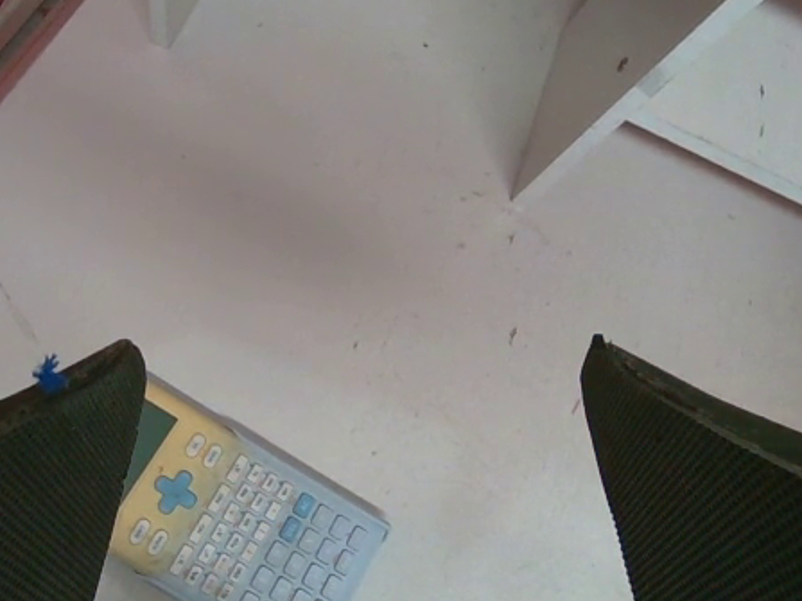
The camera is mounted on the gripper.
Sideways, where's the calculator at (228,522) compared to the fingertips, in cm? For the calculator at (228,522): 6.7 cm to the left.
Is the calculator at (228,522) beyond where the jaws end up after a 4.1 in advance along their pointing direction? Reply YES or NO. NO.
